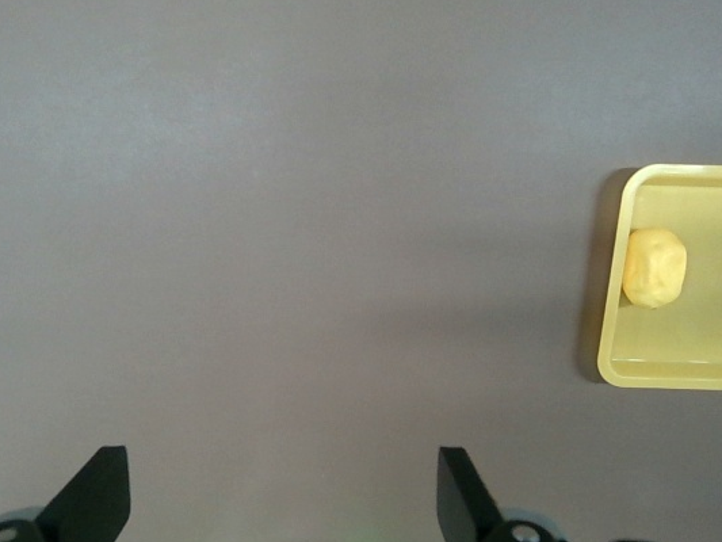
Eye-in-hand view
Estimate the actual length of the potato at x=654, y=266.
89 millimetres

What depth does the camera see the tray at x=692, y=359 at?
641 millimetres

